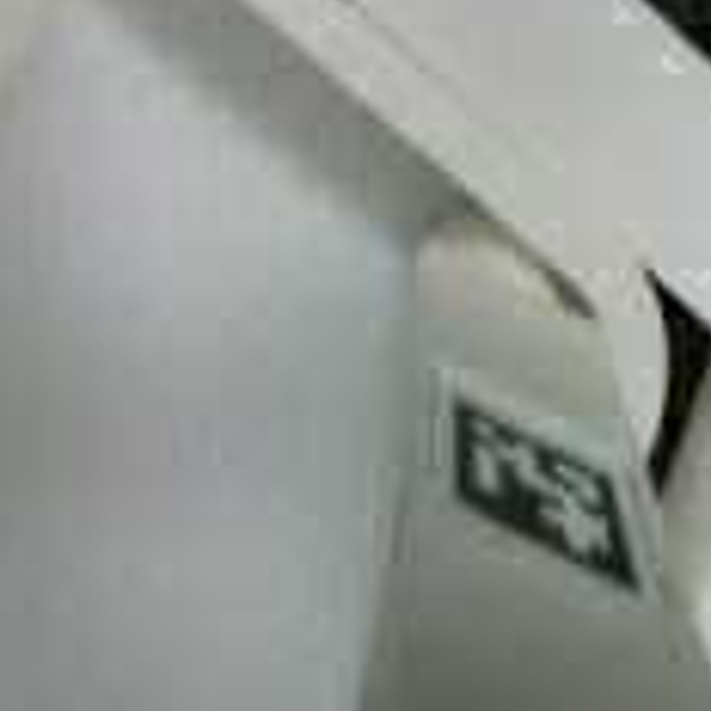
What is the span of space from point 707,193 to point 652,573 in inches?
2.37

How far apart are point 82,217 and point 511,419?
100 mm

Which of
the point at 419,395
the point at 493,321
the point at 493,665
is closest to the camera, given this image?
the point at 493,665

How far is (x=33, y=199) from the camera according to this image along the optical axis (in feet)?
0.609

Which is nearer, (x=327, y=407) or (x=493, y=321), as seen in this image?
(x=493, y=321)

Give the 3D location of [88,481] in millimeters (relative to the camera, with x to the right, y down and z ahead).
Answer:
(-50, 14, 193)

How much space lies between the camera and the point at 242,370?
18.7 cm

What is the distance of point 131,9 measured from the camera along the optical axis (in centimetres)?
17.8

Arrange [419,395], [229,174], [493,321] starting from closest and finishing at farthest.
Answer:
1. [419,395]
2. [493,321]
3. [229,174]

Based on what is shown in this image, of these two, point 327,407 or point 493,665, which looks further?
point 327,407

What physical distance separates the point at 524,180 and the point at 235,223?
0.059 m

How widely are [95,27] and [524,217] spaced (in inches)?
3.15

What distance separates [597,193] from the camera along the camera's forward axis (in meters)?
0.147

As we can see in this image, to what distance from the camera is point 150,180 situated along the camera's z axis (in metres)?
0.183

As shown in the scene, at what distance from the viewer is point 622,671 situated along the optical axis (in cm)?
8.2

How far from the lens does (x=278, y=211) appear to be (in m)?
0.181

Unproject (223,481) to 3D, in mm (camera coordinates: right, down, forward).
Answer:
(-25, 14, 191)

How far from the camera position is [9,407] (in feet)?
0.630

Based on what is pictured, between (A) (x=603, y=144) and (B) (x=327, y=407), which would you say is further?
(B) (x=327, y=407)

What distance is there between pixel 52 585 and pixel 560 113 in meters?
0.113

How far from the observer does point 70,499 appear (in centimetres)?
19.4

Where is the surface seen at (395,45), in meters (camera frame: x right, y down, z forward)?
(0.006, -0.026, 0.148)
